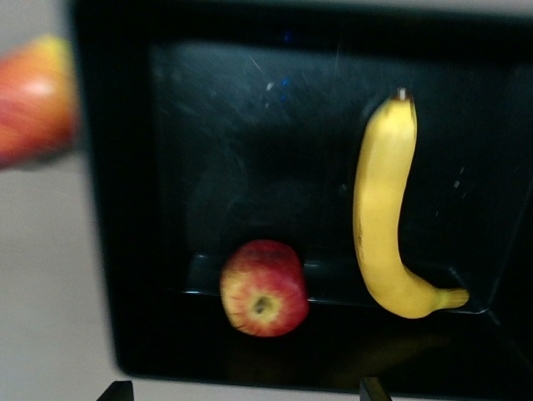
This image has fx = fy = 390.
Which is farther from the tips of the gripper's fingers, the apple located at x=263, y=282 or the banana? The banana.
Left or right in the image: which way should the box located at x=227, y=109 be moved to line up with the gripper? Right.
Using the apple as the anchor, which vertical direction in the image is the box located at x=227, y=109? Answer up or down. Up.
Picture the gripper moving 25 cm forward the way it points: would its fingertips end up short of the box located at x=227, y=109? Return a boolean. False
